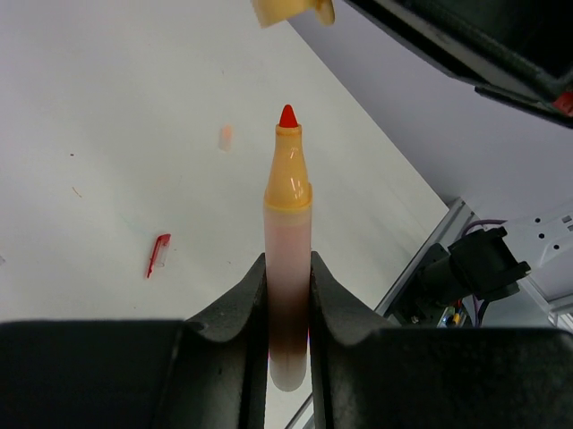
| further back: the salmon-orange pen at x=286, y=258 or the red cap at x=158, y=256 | the red cap |
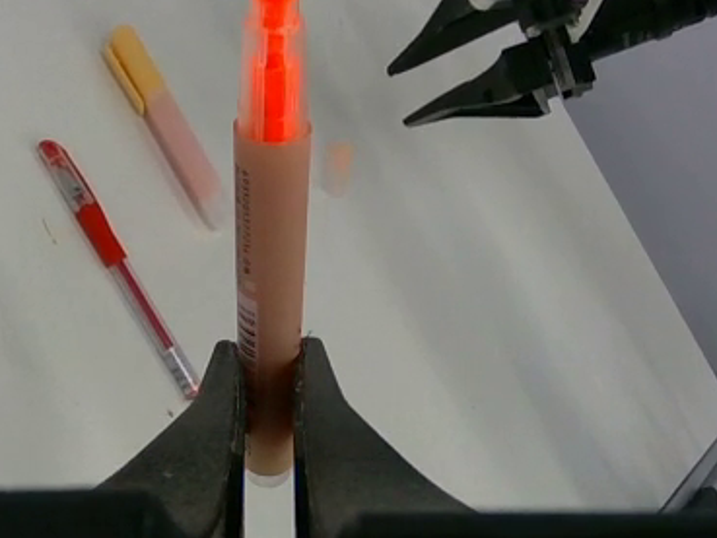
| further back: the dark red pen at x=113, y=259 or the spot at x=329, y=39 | the spot at x=329, y=39 |
